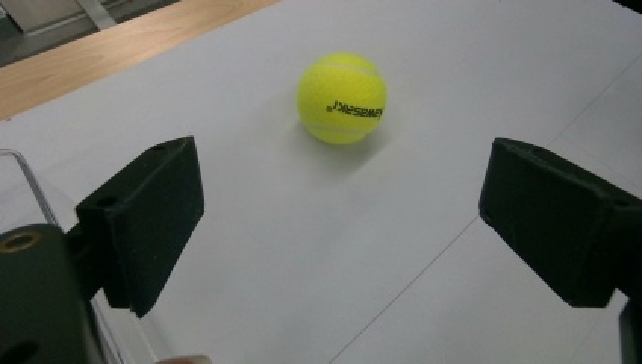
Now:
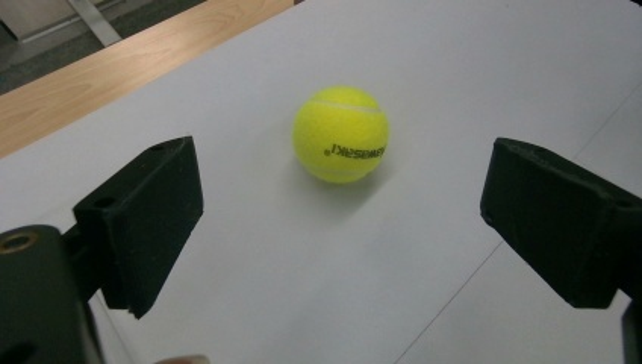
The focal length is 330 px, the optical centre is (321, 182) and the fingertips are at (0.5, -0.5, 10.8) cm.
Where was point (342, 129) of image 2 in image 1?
[343, 87]
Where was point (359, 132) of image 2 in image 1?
[360, 91]
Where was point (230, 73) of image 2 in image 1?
[238, 48]
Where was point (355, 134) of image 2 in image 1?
[355, 92]
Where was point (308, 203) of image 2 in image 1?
[309, 164]
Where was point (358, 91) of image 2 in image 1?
[359, 55]
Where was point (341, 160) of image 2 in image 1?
[342, 116]
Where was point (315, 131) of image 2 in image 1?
[318, 89]
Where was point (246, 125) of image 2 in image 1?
[251, 94]
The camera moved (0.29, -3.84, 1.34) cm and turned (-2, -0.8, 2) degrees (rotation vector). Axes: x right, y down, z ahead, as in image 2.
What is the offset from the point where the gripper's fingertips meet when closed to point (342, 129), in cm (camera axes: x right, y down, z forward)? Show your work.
In image 1: (343, 87)
Lens distortion: small
Corrected for the turn = (343, 87) rotated by (2, 0.8, -2) degrees = (344, 73)
Shift in y = 73 - 129 = -56 px
Pixels from centre = 73 - 182 = -109 px
Depth = (focal length · move down - pixels from centre · move ahead) / shift = (330 · (-3.84) - (-109) · 1.34) / (-56) = (-1267.2 - (-146.06)) / (-56) = -1121.14 / (-56) = 20.0 cm
Right of the camera = (x - centre x) · depth / focal length = (342 - 321) · 20.0 / 330 = 1.3 cm
Down from the camera = (y - centre y) · depth / focal length = (129 - 182) · 20.0 / 330 = -3.2 cm
Offset = (right, down, depth) - fingertips = (1.3, -3.2, 20.0) - (0.5, -0.5, 10.8) = (0.8, -2.7, 9.2) cm
Between the fingers? no
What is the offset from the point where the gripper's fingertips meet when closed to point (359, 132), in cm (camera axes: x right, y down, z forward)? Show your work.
In image 1: (360, 91)
Lens distortion: small
Corrected for the turn = (360, 91) rotated by (2, 0.8, -2) degrees = (362, 77)
Shift in y = 77 - 132 = -55 px
Pixels from centre = 77 - 182 = -105 px
Depth = (focal length · move down - pixels from centre · move ahead) / shift = (330 · (-3.84) - (-105) · 1.34) / (-55) = (-1267.2 - (-140.7)) / (-55) = -1126.5 / (-55) = 20.5 cm
Right of the camera = (x - centre x) · depth / focal length = (359 - 321) · 20.5 / 330 = 2.4 cm
Down from the camera = (y - centre y) · depth / focal length = (132 - 182) · 20.5 / 330 = -3.1 cm
Offset = (right, down, depth) - fingertips = (2.4, -3.1, 20.5) - (0.5, -0.5, 10.8) = (1.9, -2.6, 9.7) cm
Between the fingers? no
